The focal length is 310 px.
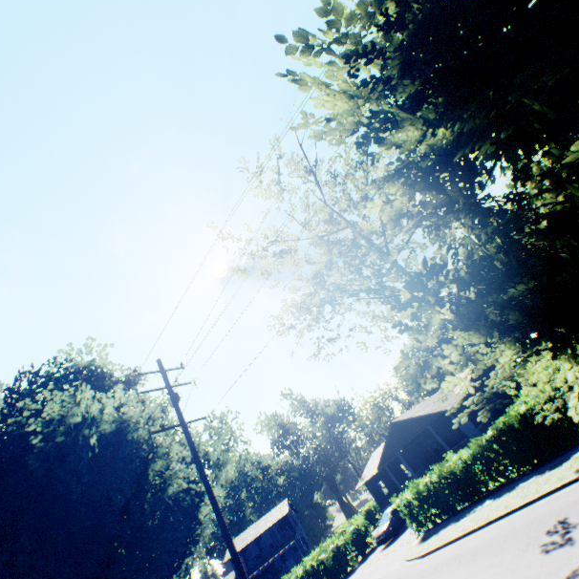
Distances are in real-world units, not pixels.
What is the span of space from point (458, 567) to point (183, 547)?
771 inches

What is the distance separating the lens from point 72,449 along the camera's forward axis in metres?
17.3

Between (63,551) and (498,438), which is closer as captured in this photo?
(498,438)

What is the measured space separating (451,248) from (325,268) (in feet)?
67.8

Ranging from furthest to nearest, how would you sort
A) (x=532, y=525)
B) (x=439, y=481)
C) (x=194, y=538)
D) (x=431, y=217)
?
1. (x=194, y=538)
2. (x=439, y=481)
3. (x=532, y=525)
4. (x=431, y=217)

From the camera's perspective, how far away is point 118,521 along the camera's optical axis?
2151 cm

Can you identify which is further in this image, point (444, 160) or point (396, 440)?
point (396, 440)

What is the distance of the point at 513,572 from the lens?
27.0ft

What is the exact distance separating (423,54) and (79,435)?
70.6ft

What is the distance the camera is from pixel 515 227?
80.4 inches

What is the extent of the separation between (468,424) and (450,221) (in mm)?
33989

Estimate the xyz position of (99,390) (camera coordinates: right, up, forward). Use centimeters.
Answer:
(-1743, -932, 2827)

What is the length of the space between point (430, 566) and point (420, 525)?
6083mm

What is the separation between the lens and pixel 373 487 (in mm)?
38422

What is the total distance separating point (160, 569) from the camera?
21884mm

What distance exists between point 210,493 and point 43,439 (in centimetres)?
1393

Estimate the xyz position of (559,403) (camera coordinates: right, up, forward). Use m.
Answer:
(2.40, -1.02, 2.66)

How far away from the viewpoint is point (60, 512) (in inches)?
587

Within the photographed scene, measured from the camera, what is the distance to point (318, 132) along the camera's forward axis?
10.3ft

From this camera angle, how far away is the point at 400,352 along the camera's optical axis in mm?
2468

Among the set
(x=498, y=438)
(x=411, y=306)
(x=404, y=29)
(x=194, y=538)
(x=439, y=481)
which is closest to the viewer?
(x=404, y=29)

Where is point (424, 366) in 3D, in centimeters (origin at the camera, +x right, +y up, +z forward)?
(108, -62, 241)

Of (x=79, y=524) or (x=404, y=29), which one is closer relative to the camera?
(x=404, y=29)
